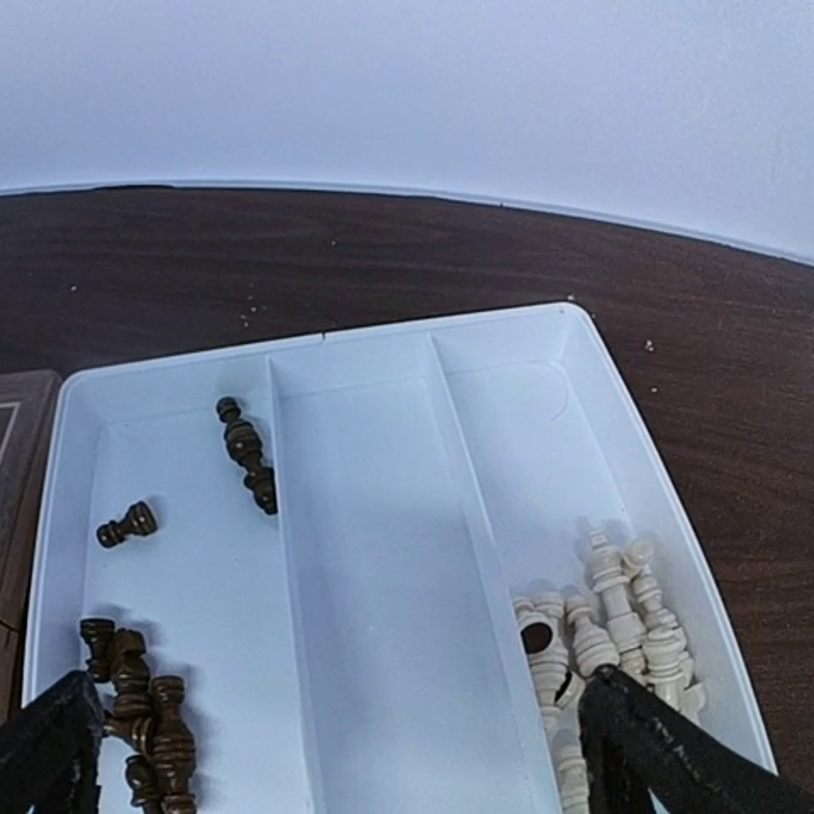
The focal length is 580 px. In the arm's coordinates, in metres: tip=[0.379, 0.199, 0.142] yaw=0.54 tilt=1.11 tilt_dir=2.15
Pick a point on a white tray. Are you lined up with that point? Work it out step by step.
White tray: at (338, 635)
Spot straight below the gripper: (371, 759)
Offset right in the picture ≈ -0.013 m
Offset up in the picture ≈ 0.052 m
Picture right, in the arm's axes = (cos(yaw), sin(yaw)) = (cos(0.54), sin(0.54)) = (0.858, 0.514)
Picture up, in the arm's axes = (-sin(yaw), cos(yaw)) = (-0.514, 0.858)
Move = offset right × picture right + offset up × picture up = -0.013 × (0.858, 0.514) + 0.052 × (-0.514, 0.858) = (-0.038, 0.038) m
Goal = tip + move = (0.379, 0.199) + (-0.038, 0.038) = (0.341, 0.237) m
Length of the move = √((-0.038)² + 0.038²) = 0.054 m
Lined up (within 0.02 m)? 0.054 ≥ 0.02, so no
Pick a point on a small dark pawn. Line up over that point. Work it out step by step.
Small dark pawn: at (139, 521)
Spot straight below the gripper: (371, 759)
Offset right in the picture ≈ -0.102 m
Offset up in the picture ≈ 0.101 m
Picture right, in the arm's axes = (cos(yaw), sin(yaw)) = (cos(0.54), sin(0.54)) = (0.858, 0.514)
Picture up, in the arm's axes = (-sin(yaw), cos(yaw)) = (-0.514, 0.858)
Move = offset right × picture right + offset up × picture up = -0.102 × (0.858, 0.514) + 0.101 × (-0.514, 0.858) = (-0.139, 0.034) m
Goal = tip + move = (0.379, 0.199) + (-0.139, 0.034) = (0.240, 0.233) m
Length of the move = √((-0.139)² + 0.034²) = 0.143 m
Lined up to begin with (within 0.02 m)? 0.143 ≥ 0.02, so no
